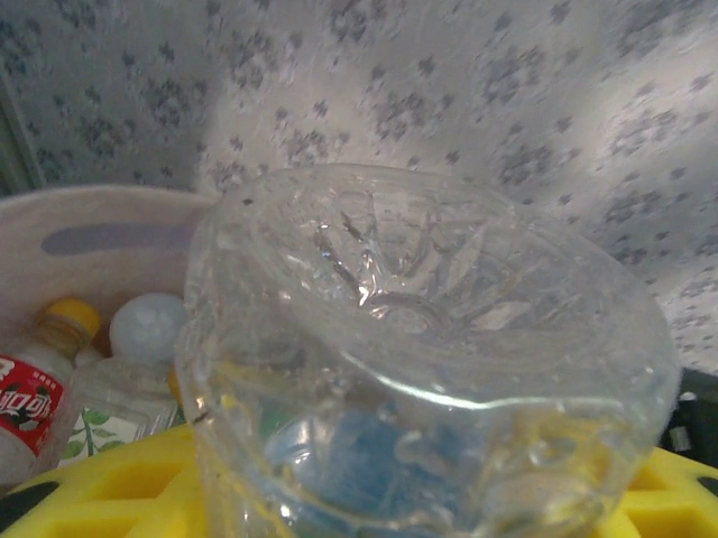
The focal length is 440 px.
(1) distance from camera to point (559, 166)? In mm, please. Leave out the unit.
Solution: 368
(2) Camera-to-point (47, 139) range? In mm, please. Leave out the unit.
Solution: 396
(3) Seen from the camera, which is farther off, point (58, 405) or point (244, 61)?
Solution: point (244, 61)
(4) Give me the depth of point (413, 82). In mm, please. Leave out the unit.
Solution: 317
(5) Can you tell how far point (291, 154) is from the camera? In mm, please. Leave out the unit.
Solution: 385
(6) Need depth of point (149, 400) from the camera. In mm, please. Leave out the unit.
Solution: 204
